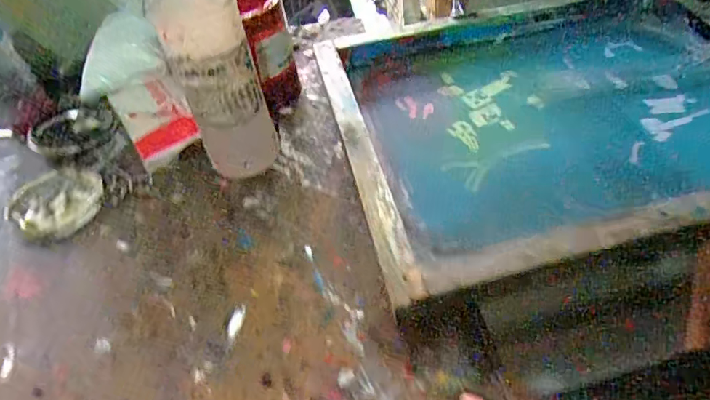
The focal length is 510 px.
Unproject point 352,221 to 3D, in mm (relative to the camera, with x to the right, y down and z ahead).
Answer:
(-1, 23, 546)

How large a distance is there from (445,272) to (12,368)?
1.268 ft

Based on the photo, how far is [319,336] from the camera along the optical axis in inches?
18.01

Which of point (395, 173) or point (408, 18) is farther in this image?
point (408, 18)

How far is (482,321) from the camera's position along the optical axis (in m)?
0.42

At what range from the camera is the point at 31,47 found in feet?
2.58

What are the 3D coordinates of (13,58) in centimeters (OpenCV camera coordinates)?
(-42.5, -17.8, 67.4)

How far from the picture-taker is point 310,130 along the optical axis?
65.6 cm

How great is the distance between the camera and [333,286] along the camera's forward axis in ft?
1.60

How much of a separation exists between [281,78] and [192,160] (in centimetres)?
15.2

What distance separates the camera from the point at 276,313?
47.7cm

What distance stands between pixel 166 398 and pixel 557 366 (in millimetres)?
323

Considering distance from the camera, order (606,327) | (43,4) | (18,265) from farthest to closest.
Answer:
(43,4) → (18,265) → (606,327)

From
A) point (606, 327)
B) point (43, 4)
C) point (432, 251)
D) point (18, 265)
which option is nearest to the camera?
point (606, 327)

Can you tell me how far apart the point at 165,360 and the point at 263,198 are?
0.645 feet

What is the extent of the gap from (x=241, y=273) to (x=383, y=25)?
128.5 centimetres

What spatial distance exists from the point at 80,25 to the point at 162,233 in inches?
16.53

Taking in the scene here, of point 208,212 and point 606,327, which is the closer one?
point 606,327

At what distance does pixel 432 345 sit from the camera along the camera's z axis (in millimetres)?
422

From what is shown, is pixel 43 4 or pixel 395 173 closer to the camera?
pixel 395 173

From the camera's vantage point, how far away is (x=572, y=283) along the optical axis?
1.385ft

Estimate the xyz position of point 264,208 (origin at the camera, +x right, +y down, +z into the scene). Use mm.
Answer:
(-98, 9, 571)

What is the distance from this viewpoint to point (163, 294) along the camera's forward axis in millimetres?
505
